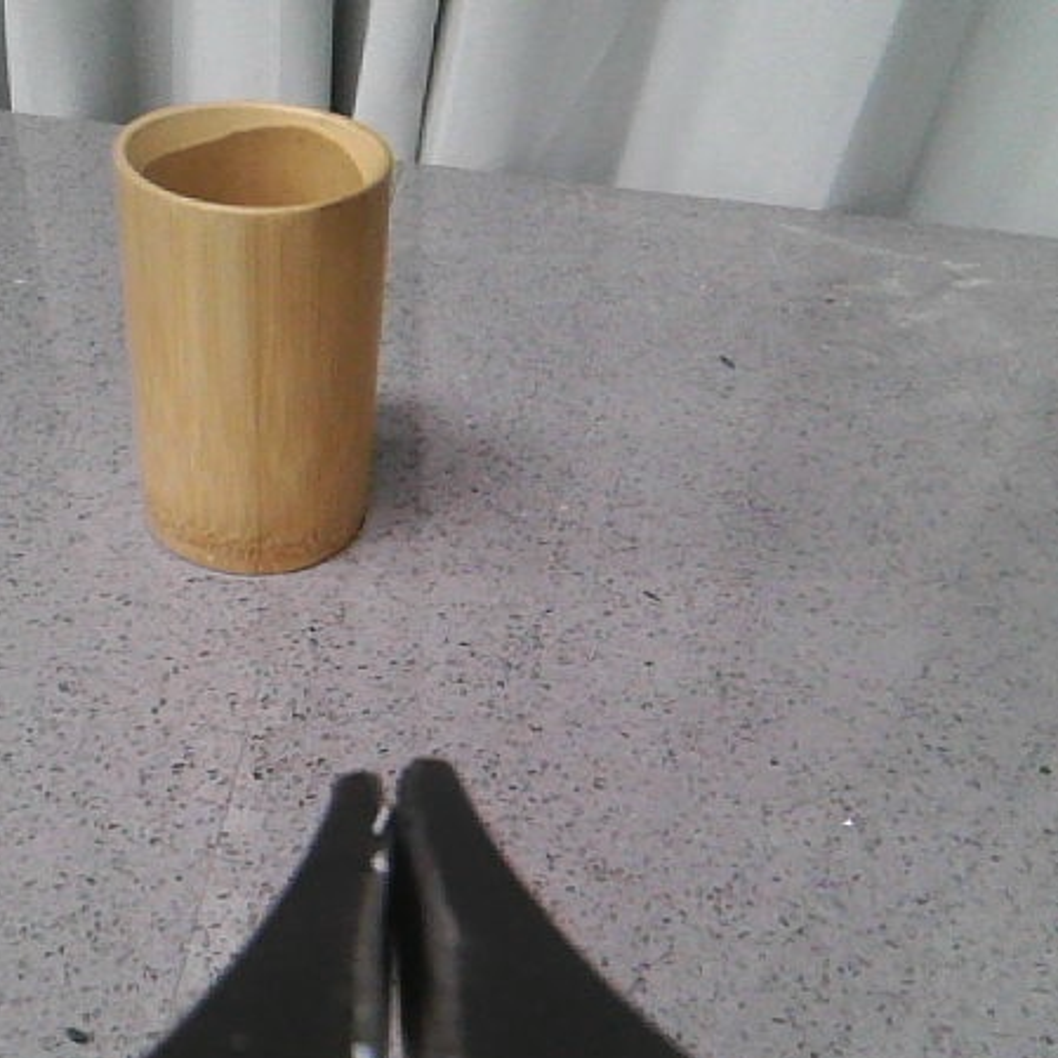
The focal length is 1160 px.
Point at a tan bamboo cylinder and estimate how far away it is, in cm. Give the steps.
Pixel: (225, 413)
Edges: (254, 104), (254, 571)
Apparent size = 571 - 104 = 467 px
True size ≈ 14.9 cm
Distance = focal length · true size / apparent size = 1160 · 14.9 / 467 = 37.0 cm
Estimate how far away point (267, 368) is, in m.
0.337
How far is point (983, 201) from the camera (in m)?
0.677
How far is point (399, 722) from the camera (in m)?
0.341
